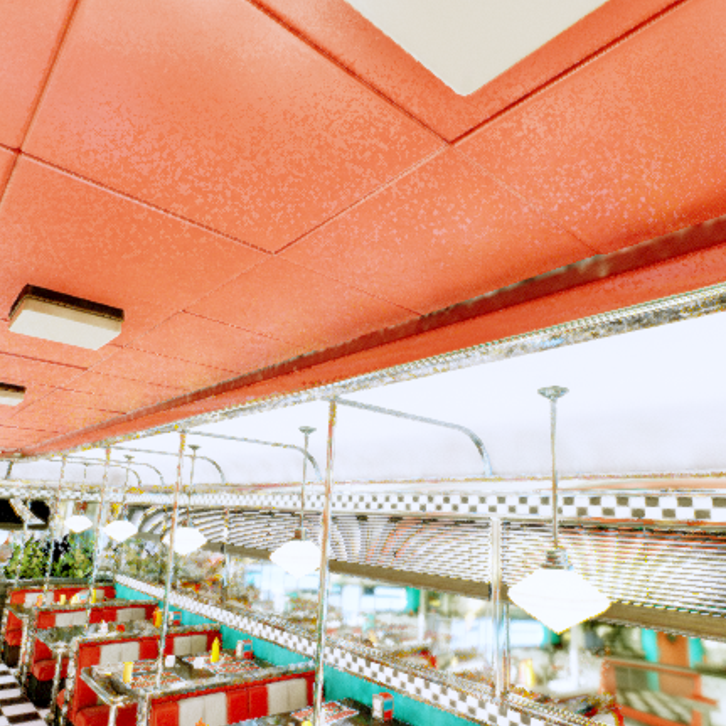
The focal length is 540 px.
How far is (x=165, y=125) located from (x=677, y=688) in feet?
11.4

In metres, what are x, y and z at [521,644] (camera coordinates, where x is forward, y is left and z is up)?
(3.48, -1.06, -1.90)

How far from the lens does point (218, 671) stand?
495cm

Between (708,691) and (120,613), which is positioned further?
(120,613)

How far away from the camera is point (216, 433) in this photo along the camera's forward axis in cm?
457

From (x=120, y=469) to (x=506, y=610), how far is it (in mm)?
7622

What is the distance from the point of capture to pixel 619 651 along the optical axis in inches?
120

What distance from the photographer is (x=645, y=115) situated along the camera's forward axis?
1.07m

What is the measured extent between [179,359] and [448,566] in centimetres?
260

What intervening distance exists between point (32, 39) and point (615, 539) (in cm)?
342

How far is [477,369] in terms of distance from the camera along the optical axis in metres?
2.35

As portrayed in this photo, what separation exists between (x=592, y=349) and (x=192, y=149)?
1521 millimetres

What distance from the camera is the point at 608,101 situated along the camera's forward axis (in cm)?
104

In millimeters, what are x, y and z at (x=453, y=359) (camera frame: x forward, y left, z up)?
(1893, -312, 2)

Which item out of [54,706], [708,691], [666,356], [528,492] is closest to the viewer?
[666,356]

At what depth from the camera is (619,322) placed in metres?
1.51

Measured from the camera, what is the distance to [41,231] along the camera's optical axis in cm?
156

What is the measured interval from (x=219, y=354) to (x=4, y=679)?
295 inches

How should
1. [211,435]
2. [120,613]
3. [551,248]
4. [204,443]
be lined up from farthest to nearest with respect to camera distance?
[120,613] → [204,443] → [211,435] → [551,248]

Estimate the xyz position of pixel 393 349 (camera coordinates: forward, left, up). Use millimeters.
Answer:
(2099, -113, 41)

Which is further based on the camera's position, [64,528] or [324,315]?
[64,528]

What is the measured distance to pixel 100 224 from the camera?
4.96 ft

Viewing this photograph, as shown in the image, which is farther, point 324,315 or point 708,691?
point 708,691
